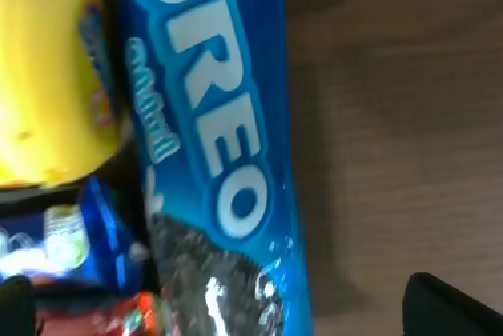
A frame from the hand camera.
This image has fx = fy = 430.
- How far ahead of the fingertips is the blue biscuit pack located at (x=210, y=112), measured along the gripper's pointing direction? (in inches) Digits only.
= 1.0
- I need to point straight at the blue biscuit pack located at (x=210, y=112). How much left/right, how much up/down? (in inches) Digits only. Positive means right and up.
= +0.0, +1.4
